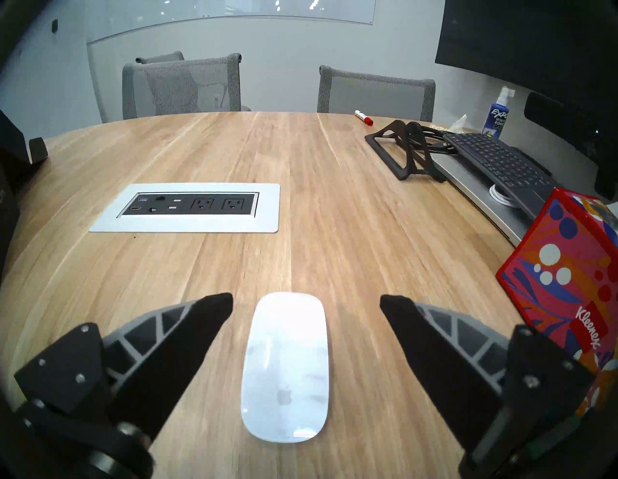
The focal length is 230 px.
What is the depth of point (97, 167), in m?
0.400
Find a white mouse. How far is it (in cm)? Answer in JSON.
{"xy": [287, 368], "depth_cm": 14.9}
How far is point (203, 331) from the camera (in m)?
0.088
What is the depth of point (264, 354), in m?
0.155
